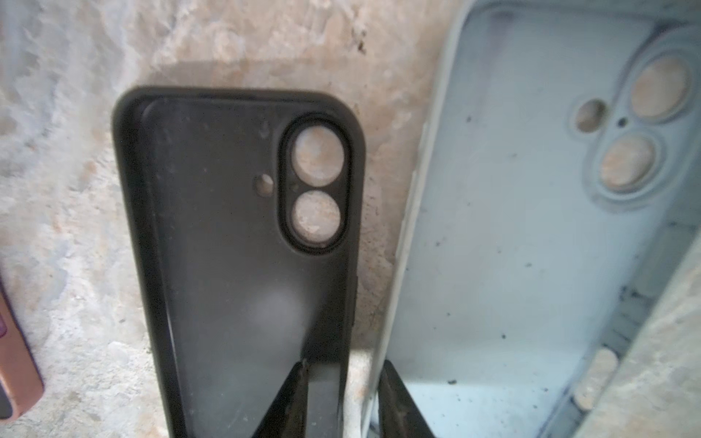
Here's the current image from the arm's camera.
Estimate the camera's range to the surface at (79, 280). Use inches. Roughly 3.9 inches.
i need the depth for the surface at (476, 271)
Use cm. The camera is 8.4 centimetres from the surface at (476, 271).
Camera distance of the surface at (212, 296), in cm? The surface at (212, 296) sits about 9.5 centimetres away.
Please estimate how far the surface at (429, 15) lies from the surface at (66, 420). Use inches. ~8.8 inches
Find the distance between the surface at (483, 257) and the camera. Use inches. 3.2 inches or so.
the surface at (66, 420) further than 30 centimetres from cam no
